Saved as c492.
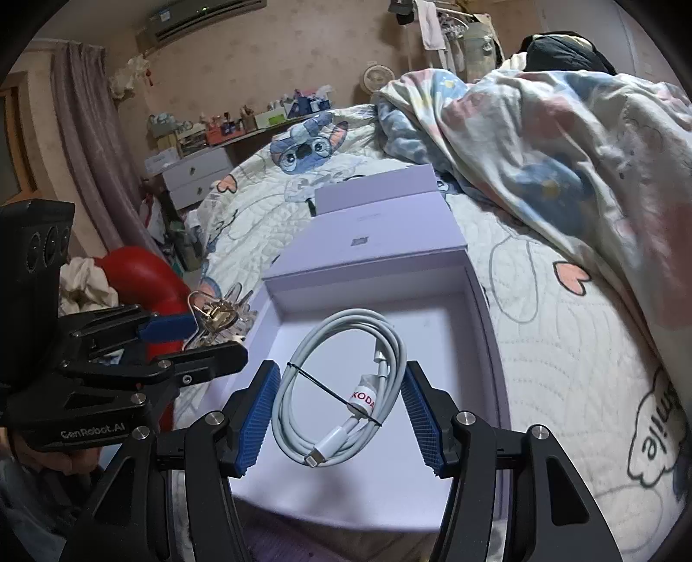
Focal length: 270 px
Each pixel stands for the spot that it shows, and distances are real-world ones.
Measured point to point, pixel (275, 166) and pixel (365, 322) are 687 millimeters apart.
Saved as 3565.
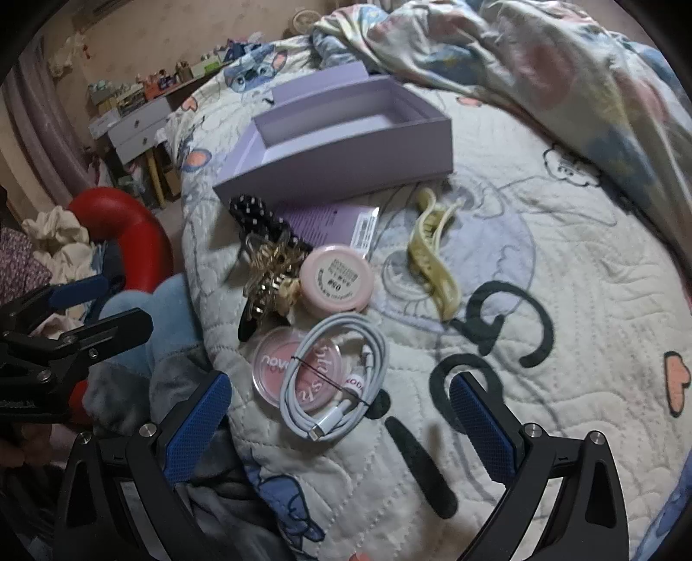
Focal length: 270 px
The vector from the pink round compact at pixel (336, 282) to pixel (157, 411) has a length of 231 millimeters.
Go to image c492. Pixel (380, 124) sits 656 millimeters from the camera.
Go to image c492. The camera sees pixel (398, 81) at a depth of 624 millimeters.
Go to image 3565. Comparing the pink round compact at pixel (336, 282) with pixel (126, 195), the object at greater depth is pixel (126, 195).
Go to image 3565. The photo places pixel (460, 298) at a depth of 169 millimeters.
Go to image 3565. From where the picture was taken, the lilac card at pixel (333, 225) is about 207 millimeters away.
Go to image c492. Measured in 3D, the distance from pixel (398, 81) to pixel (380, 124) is 188 millimeters.
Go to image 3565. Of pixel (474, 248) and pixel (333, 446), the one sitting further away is pixel (474, 248).
